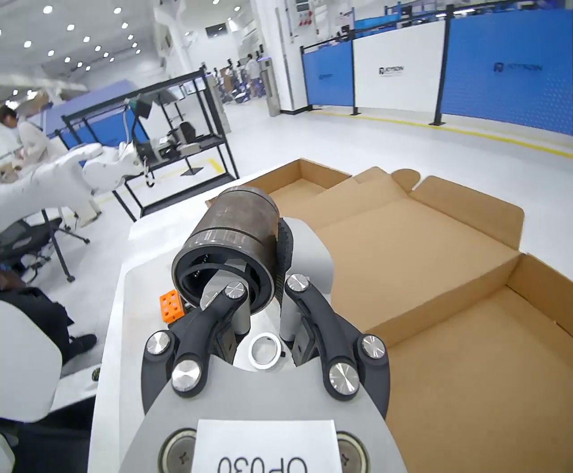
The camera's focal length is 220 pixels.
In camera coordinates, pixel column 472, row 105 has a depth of 80.2 in.
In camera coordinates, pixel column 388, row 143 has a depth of 87.9 in.
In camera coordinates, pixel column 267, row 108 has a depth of 177.1 in.
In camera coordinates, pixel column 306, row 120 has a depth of 141.3 in.
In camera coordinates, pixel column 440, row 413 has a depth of 8.5 in.
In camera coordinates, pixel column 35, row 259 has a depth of 81.3 in.
